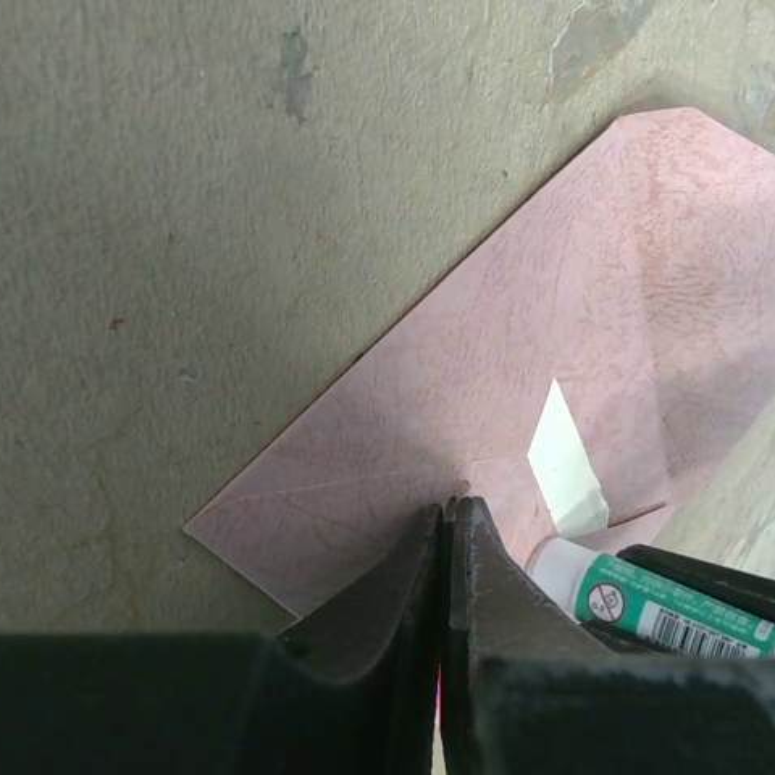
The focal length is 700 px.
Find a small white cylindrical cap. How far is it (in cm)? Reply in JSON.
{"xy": [562, 561], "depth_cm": 18.6}
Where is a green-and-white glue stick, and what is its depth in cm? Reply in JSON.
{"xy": [606, 590], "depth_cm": 17.8}
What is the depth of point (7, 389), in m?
0.08
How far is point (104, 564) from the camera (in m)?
0.10
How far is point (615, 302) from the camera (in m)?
0.17
